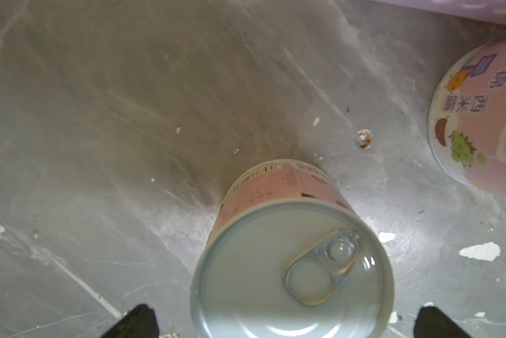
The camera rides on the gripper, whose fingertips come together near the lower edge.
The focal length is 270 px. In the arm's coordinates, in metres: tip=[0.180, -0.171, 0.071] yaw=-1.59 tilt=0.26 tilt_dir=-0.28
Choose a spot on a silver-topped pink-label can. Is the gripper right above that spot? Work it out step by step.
Silver-topped pink-label can: pixel (293, 292)
Where the gripper would land: (279, 302)
Offset right in the picture ≈ 0.005 m
Offset up in the picture ≈ 0.004 m
Picture right, in the arm's axes = (cos(yaw), sin(yaw)) = (cos(-1.59), sin(-1.59)) = (-0.019, -1.000)
Picture up, in the arm's axes = (-sin(yaw), cos(yaw)) = (1.000, -0.019)
Move = offset right × picture right + offset up × picture up = 0.005 × (-0.019, -1.000) + 0.004 × (1.000, -0.019) = (0.004, -0.005) m
Target = tip + move = (0.180, -0.171) + (0.004, -0.005) = (0.184, -0.176) m
Length of the move = √(0.004² + (-0.005)²) = 0.006 m
Lined up (within 0.02 m)? 0.006 < 0.02, so yes
